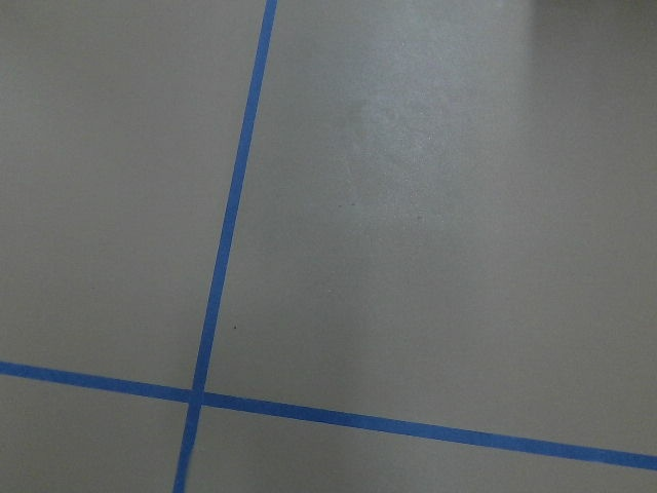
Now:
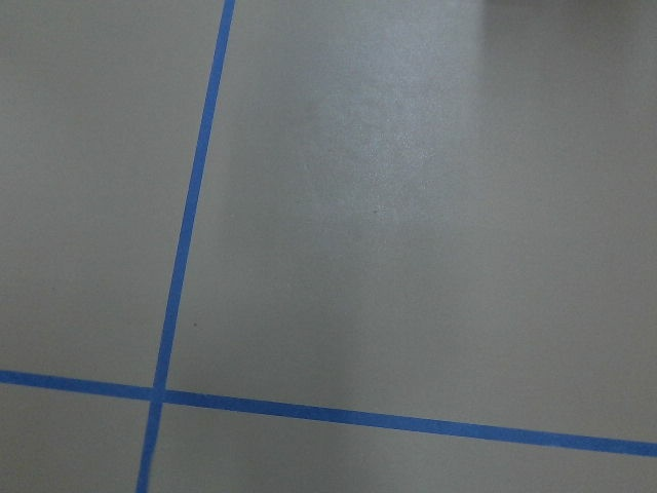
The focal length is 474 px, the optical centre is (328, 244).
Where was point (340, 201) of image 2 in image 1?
[382, 206]
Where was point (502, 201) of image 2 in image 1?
[550, 209]
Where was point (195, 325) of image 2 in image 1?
[235, 327]
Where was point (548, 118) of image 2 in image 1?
[599, 124]
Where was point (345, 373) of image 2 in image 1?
[386, 381]
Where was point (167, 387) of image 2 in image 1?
[206, 390]
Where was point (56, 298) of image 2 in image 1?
[97, 297]
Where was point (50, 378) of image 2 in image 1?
[90, 377]
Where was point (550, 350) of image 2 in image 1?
[598, 364]
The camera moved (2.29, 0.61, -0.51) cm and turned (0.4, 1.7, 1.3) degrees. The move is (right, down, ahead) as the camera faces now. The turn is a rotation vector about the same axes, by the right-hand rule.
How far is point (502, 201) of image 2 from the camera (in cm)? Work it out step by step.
Match in image 1: (550, 209)
Lens distortion: small
With the camera's turn undone = (550, 209) rotated by (-0.4, -1.7, -1.3) degrees = (532, 208)
Shift in x = 532 - 502 = 30 px
Pixels from centre = 532 - 328 = 204 px
Depth = (focal length · move right - pixels from centre · move ahead) / shift = (474 · 2.29 - 204 · (-0.51)) / 30 = (1085.46 - (-104.04)) / 30 = 1189.5 / 30 = 39.6 cm
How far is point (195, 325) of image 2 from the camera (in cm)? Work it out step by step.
Match in image 1: (235, 327)
Lens distortion: small
With the camera's turn undone = (235, 327) rotated by (-0.4, -1.7, -1.3) degrees = (222, 333)
Shift in x = 222 - 195 = 27 px
Pixels from centre = 222 - 328 = -106 px
Depth = (focal length · move right - pixels from centre · move ahead) / shift = (474 · 2.29 - (-106) · (-0.51)) / 27 = (1085.46 - 54.06) / 27 = 1031.4 / 27 = 38.2 cm
